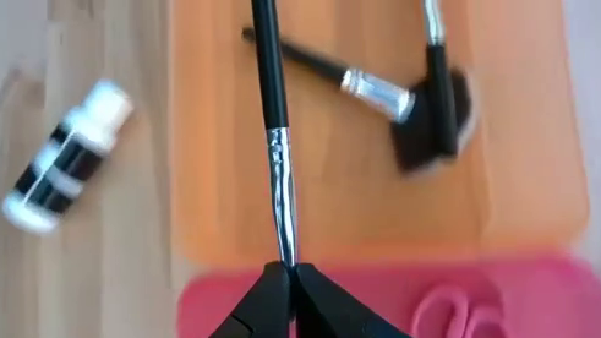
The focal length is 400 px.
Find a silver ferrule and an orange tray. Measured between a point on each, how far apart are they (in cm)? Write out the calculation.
Silver ferrule: at (388, 97), depth ≈ 24.2 cm
Orange tray: at (502, 201), depth ≈ 23.8 cm
Offset across the image ≈ 9.3 cm
Depth offset = 24.2 − 23.8 = 0.4 cm
Total distance = √(offset across the image² + depth offset²) = √(9.3² + 0.4²) = 9.3 cm
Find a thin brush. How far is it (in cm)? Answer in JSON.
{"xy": [282, 161], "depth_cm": 10.1}
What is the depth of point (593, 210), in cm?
23.2
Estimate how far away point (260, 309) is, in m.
0.08
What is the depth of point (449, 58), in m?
0.25
